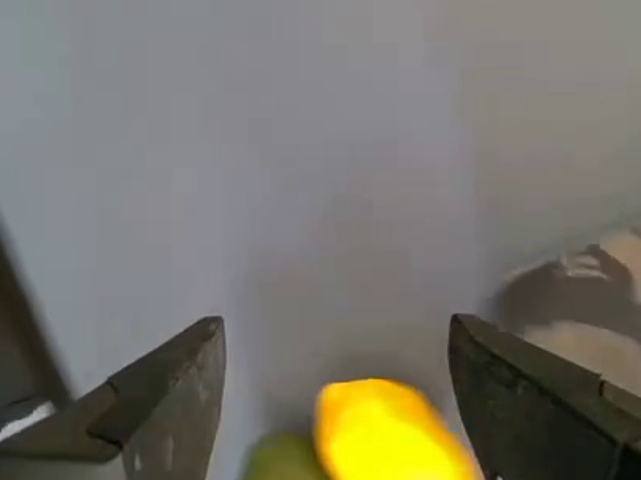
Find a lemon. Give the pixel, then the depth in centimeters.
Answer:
(388, 452), 20.2 centimeters

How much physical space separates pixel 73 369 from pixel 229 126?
178 mm

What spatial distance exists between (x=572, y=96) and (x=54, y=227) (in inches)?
11.07

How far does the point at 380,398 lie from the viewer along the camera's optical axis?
208 millimetres

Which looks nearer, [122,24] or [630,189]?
[630,189]

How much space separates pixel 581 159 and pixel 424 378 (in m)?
0.116

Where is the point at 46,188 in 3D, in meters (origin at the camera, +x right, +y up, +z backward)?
(-0.165, 0.031, -0.301)

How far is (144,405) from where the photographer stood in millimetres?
65

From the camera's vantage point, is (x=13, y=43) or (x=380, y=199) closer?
(x=380, y=199)

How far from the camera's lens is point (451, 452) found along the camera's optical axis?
20.0 cm

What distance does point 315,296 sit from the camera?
9.94 inches

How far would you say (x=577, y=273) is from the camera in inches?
8.50

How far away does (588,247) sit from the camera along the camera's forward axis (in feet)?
0.702

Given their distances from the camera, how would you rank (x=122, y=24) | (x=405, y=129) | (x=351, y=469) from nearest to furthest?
1. (x=351, y=469)
2. (x=405, y=129)
3. (x=122, y=24)

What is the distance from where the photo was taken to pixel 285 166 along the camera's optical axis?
25.2cm

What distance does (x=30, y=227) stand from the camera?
1.010ft

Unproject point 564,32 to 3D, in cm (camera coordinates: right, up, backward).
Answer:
(9.7, 8.3, -21.1)

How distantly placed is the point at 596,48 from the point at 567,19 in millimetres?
16
